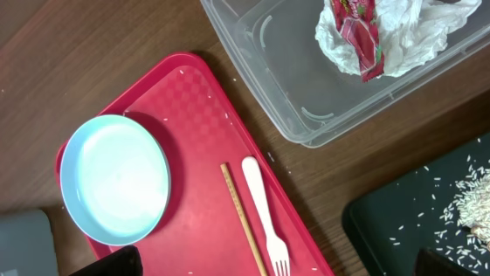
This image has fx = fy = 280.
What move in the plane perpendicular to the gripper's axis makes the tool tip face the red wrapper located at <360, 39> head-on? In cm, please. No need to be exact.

Right 8 cm, up 6 cm.

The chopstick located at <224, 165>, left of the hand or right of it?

Left.

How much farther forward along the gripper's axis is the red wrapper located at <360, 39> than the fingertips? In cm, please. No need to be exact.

24 cm.

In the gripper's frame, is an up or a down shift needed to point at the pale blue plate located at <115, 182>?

Down.

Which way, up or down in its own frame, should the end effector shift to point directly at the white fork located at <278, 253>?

Down.

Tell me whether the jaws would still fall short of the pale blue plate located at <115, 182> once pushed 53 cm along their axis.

No.

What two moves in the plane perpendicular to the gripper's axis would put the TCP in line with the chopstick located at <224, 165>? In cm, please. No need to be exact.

Left 7 cm, down 9 cm.

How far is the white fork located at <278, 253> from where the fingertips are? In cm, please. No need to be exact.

28 cm.

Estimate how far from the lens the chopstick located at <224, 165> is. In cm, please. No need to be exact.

37 cm.

